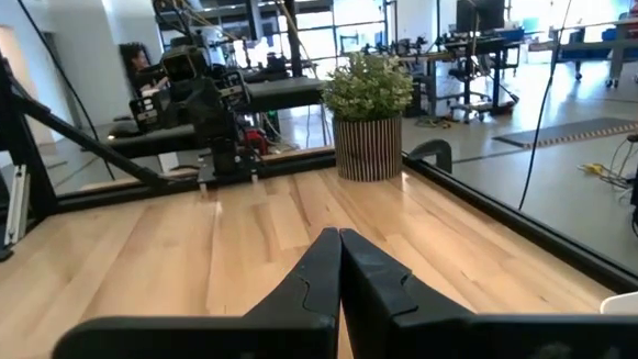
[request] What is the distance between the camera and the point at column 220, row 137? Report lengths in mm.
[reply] 719 mm.
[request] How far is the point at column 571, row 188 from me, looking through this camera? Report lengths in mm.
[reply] 2665 mm.
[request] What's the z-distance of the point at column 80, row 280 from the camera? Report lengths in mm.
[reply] 451 mm.
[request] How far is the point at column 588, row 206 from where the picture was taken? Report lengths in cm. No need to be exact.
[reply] 237 cm.
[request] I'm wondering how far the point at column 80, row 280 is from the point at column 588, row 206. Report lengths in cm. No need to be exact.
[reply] 282 cm.
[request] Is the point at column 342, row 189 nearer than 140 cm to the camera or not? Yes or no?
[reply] Yes.
